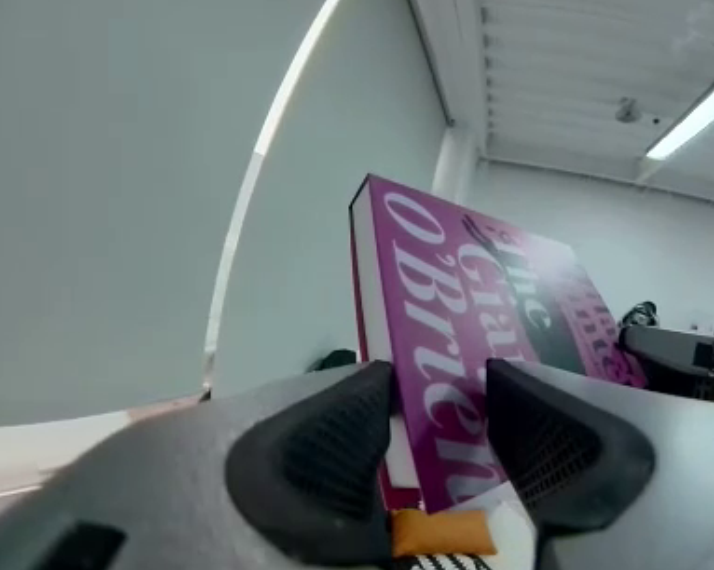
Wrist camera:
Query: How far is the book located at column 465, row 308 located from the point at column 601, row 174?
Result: 3594 mm.
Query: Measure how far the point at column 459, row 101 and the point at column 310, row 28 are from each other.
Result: 1646 mm.
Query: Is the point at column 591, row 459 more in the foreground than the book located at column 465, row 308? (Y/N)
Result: Y.
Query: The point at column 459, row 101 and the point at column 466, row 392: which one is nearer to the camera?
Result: The point at column 466, row 392.
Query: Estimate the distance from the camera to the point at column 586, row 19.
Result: 873 mm.
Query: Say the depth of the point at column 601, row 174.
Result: 2214 mm.
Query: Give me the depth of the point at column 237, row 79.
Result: 564 mm.
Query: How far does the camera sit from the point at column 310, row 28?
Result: 650 mm.
